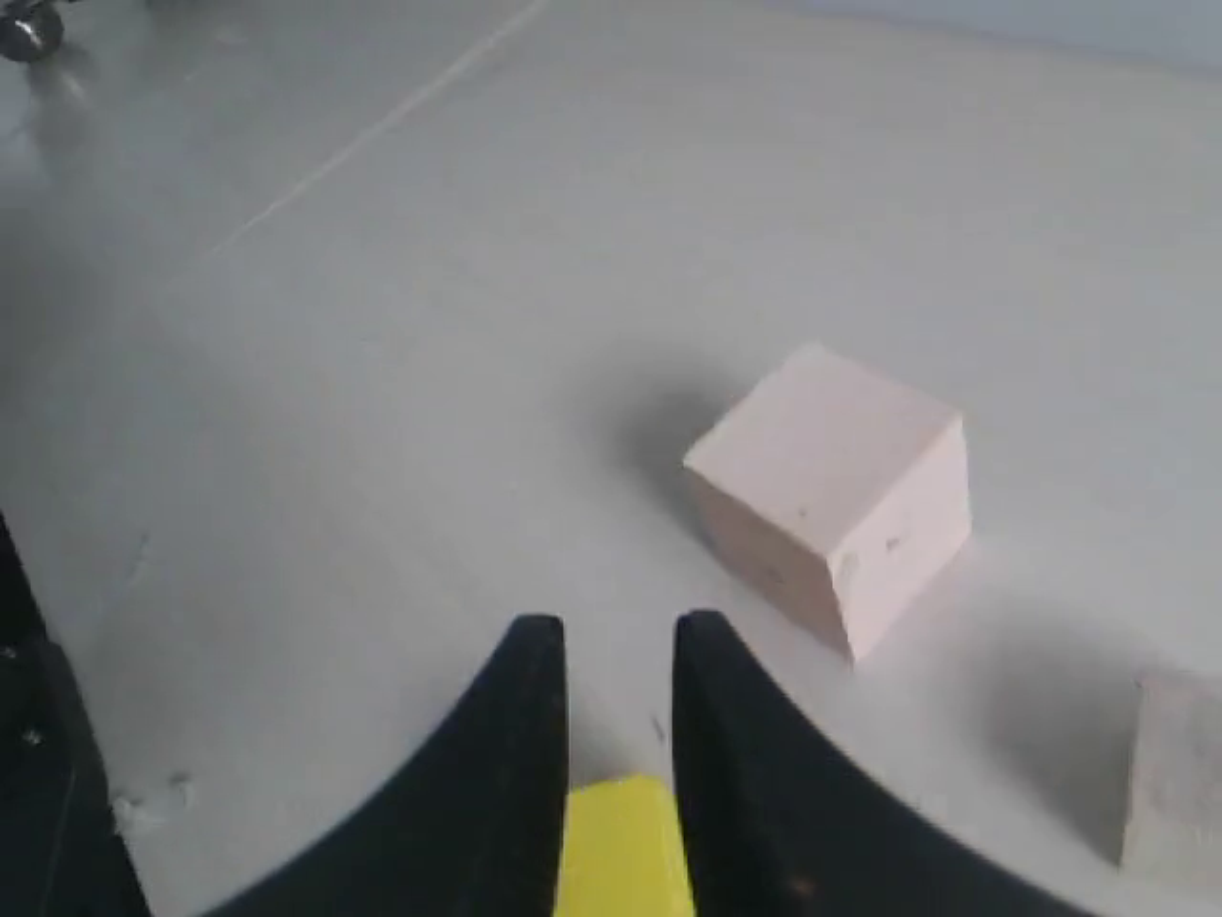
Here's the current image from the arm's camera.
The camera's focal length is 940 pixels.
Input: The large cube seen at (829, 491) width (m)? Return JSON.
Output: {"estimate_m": 0.114}
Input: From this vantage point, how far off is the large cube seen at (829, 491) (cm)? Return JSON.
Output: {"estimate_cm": 36.6}
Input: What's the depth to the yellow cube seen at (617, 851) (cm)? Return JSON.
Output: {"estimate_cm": 32.5}
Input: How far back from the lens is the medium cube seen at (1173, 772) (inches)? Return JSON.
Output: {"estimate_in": 11.7}
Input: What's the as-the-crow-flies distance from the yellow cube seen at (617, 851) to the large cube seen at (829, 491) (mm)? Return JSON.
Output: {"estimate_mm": 151}
